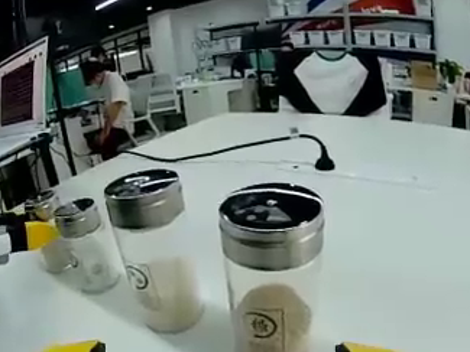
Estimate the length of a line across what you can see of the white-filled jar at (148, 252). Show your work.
True size ~ 4.6 cm
Opposite edges: (123, 257), (187, 246)
Size in pixels = sqrt((187 - 123)**2 + (257 - 246)**2) = 65 px
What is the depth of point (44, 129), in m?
0.625
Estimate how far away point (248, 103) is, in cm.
402.9
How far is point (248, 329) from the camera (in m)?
0.166
